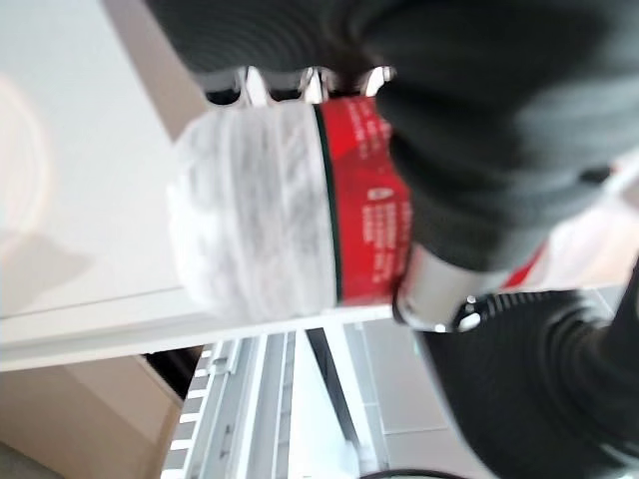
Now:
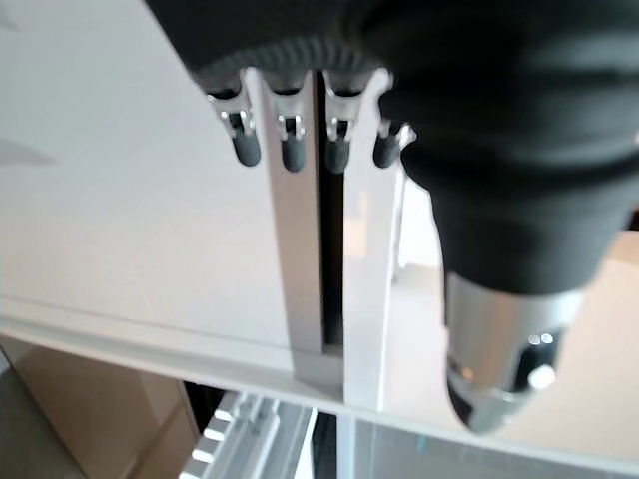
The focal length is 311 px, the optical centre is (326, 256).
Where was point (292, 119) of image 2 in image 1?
moved
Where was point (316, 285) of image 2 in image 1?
hidden
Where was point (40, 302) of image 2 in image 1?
out of view
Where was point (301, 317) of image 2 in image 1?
hidden
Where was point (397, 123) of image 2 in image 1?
on the gripper
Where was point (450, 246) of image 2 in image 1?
on the gripper
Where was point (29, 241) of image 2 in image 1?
out of view
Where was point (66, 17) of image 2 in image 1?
out of view
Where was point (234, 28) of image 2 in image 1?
on the gripper
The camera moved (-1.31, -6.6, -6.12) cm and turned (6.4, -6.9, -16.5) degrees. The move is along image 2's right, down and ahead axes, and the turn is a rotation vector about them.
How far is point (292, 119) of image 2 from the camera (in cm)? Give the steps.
Same point in image 1: it moved, so can't triangulate
Depth ≈ 15.4 cm
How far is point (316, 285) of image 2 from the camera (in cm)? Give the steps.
Same point in image 1: hidden, so can't triangulate
Depth ≈ 32.6 cm
